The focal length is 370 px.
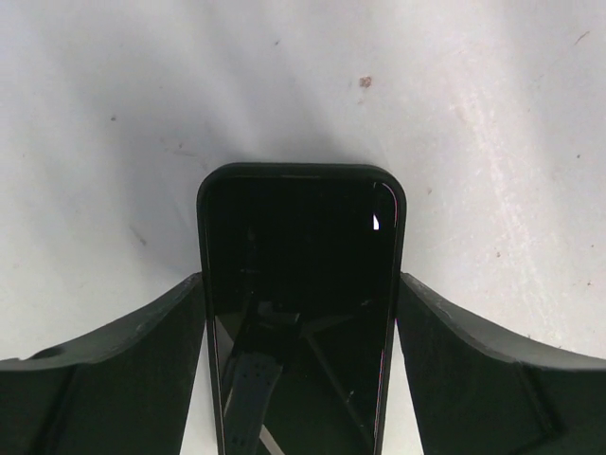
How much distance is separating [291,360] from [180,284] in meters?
0.060

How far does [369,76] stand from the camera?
0.129 m

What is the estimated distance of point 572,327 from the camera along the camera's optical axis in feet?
0.532

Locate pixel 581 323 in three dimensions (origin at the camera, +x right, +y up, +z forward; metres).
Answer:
(0.122, -0.041, 0.162)

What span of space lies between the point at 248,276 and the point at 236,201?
0.099 ft

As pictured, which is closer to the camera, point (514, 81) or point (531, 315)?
point (514, 81)

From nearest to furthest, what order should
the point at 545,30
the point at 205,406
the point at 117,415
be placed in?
the point at 117,415 → the point at 545,30 → the point at 205,406

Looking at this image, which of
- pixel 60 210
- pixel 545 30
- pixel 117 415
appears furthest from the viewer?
pixel 60 210

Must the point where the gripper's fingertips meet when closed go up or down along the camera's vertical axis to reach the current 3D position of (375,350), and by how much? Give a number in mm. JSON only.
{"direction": "down", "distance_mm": 33}

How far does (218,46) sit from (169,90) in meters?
0.023

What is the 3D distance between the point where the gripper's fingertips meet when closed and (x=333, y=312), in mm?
20

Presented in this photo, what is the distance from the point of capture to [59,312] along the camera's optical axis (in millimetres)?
160

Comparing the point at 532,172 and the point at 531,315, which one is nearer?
the point at 532,172

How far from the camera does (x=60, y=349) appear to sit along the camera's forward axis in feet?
0.256

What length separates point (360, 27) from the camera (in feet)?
0.409

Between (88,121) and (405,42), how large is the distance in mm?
117

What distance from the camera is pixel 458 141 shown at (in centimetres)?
13.7

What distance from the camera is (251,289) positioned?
148 mm

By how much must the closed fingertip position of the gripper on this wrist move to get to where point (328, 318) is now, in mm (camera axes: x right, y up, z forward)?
(11, -18, 2)

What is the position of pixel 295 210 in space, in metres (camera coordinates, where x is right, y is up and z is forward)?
(-0.004, 0.007, 0.138)

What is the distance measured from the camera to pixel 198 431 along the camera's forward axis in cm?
17.9

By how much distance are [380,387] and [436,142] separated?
106 mm

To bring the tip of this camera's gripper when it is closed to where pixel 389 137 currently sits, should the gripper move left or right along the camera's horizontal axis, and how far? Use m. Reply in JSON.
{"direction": "right", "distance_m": 0.033}

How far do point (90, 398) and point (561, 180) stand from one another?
16.4cm

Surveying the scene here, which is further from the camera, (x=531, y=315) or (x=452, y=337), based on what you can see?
(x=531, y=315)

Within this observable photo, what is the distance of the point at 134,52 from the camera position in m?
0.127

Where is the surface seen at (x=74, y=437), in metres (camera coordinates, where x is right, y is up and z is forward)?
(-0.041, -0.036, 0.064)
